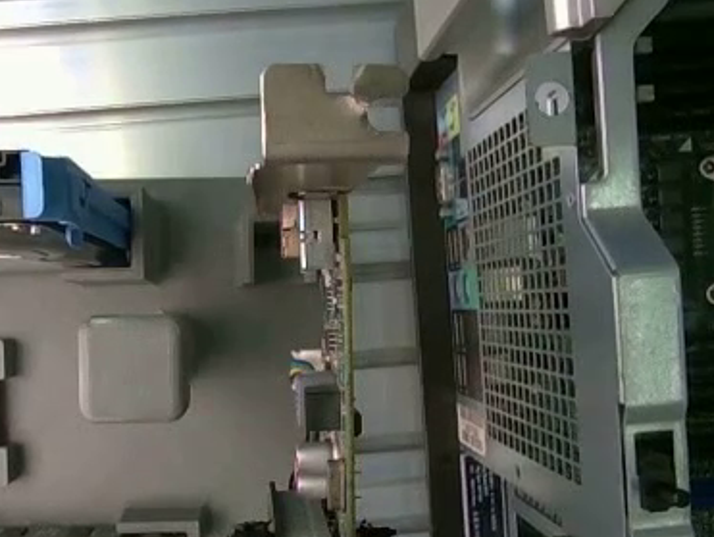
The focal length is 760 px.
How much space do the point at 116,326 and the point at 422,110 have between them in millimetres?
189

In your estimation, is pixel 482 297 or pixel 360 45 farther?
pixel 360 45

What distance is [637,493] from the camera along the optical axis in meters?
0.190

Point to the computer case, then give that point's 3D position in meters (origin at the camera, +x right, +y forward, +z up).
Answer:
(564, 247), at (0.057, 0.217, 0.005)

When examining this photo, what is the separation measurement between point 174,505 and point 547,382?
0.606 feet

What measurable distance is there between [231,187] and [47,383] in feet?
0.400

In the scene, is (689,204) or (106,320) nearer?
(106,320)

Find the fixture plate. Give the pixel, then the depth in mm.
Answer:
(45, 295), 328 mm

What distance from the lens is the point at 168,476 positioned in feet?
1.088

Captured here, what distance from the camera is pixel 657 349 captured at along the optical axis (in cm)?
19.1

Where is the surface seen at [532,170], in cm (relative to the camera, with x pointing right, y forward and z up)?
(5.2, 23.9, 2.9)

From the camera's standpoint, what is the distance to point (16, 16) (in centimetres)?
34.0

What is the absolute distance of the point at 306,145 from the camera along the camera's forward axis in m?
0.130

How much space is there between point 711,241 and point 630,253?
181 millimetres

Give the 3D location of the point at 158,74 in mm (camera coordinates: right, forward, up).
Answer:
(-91, 346, 89)

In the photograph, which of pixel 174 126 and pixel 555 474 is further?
pixel 174 126

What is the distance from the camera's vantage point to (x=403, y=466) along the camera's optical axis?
349mm

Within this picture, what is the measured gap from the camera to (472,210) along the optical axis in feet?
0.993

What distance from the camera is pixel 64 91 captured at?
1.117 feet
